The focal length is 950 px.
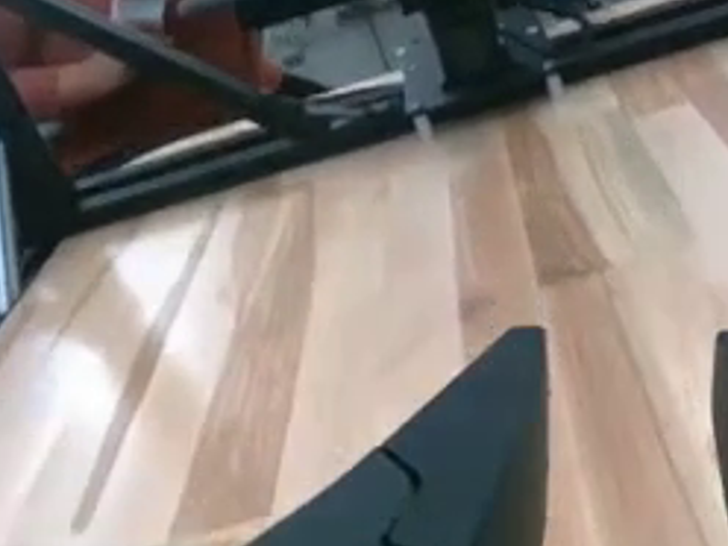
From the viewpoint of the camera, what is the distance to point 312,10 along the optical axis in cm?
119.7

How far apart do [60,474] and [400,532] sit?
0.475 metres

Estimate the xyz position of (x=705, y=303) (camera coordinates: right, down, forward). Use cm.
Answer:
(16.0, 1.5, 42.8)

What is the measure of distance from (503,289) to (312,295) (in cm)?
12.6

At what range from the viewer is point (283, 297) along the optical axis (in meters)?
0.587

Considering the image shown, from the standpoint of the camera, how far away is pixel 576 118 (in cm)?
66.6

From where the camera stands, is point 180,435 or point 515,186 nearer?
point 180,435

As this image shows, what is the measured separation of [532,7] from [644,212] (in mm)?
295

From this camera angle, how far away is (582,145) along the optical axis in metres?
0.622

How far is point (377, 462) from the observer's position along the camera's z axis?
0.075m

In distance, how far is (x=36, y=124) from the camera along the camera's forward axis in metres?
0.784

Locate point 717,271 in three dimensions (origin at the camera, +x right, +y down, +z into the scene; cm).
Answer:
(17.2, 0.0, 44.4)

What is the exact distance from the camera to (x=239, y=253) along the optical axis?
667 mm

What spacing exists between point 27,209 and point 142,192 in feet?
0.273

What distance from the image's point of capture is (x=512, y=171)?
63.0cm

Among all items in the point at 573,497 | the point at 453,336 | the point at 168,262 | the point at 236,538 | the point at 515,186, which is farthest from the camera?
the point at 168,262

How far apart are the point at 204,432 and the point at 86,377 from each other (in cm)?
12.8

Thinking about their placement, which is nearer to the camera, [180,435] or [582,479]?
[582,479]

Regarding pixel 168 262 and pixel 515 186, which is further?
pixel 168 262

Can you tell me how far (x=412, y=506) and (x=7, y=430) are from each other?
541 mm

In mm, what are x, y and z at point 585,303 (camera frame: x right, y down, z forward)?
(111, 16, 465)

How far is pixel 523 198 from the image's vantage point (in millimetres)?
590

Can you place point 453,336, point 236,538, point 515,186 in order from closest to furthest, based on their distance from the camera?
point 236,538 < point 453,336 < point 515,186
